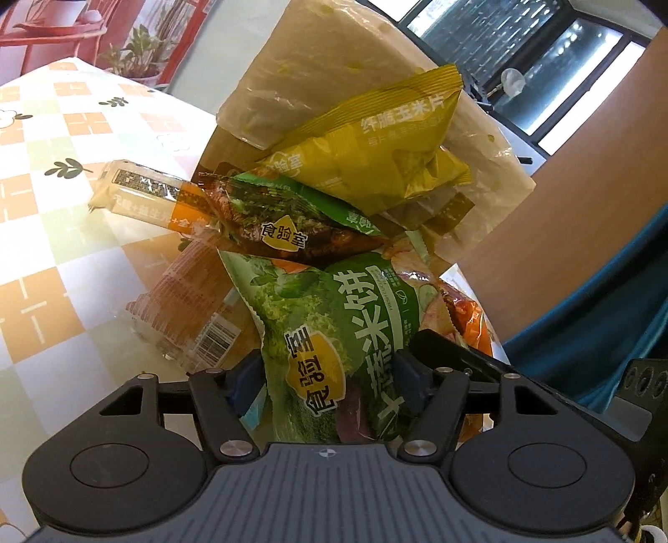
**Question:** Has the point at x=474, y=52 got more than 3000 mm of space between it and the camera?
**Answer:** No.

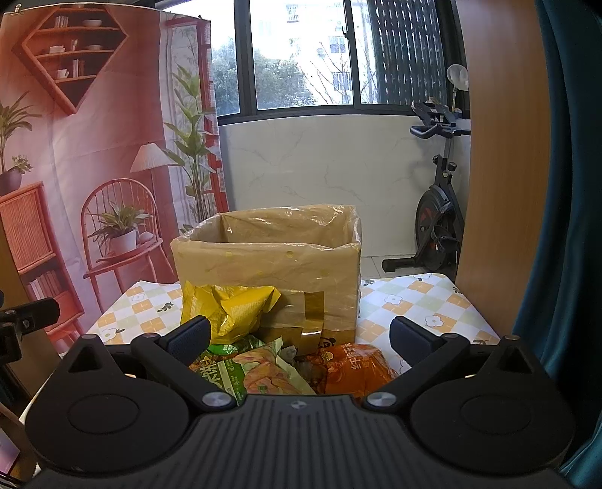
**Question:** Has the point at x=285, y=104 got more than 800 mm of space between it and the camera?
**Answer:** Yes.

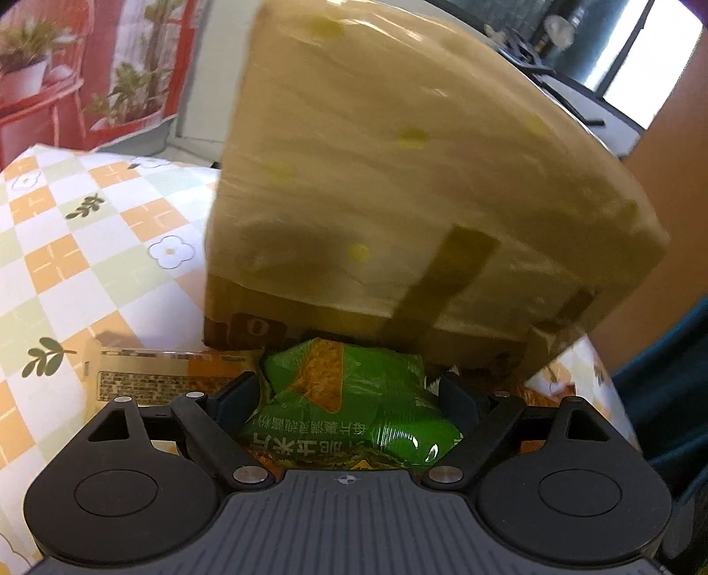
**Question:** Has the point at x=342, y=267 got more than 100 mm of space between it and the camera?
**Answer:** Yes.

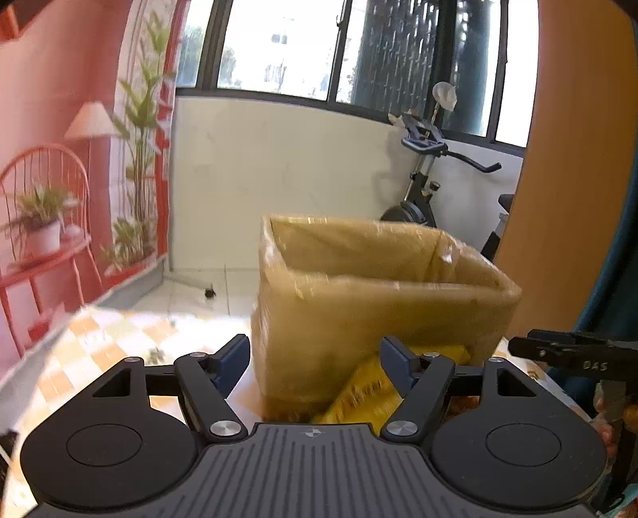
**Question:** Has the point at x=186, y=294 got more than 3000 mm of space between it and the camera?
**Answer:** No.

